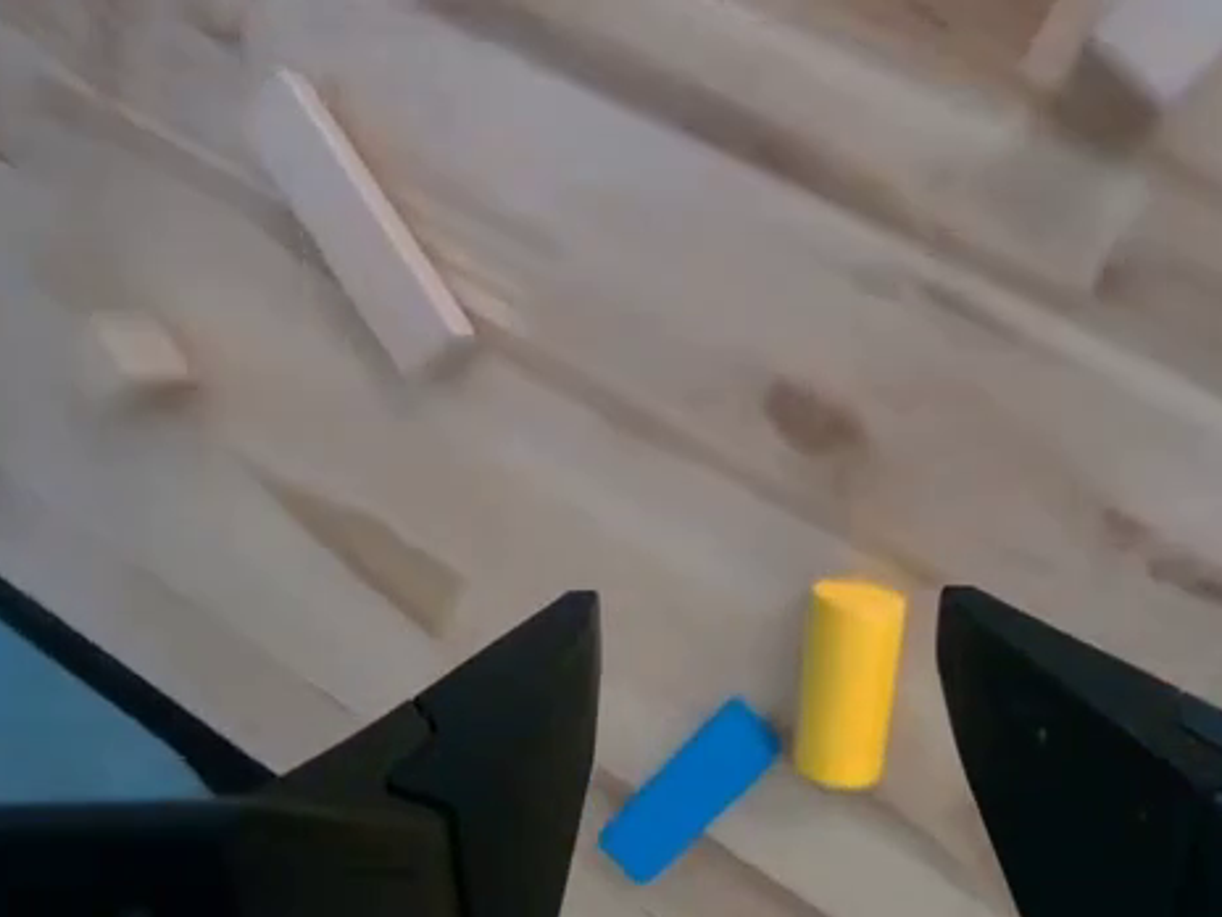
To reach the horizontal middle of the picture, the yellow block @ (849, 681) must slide left.
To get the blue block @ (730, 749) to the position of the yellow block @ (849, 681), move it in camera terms 4 centimetres right, 3 centimetres up and 2 centimetres back.
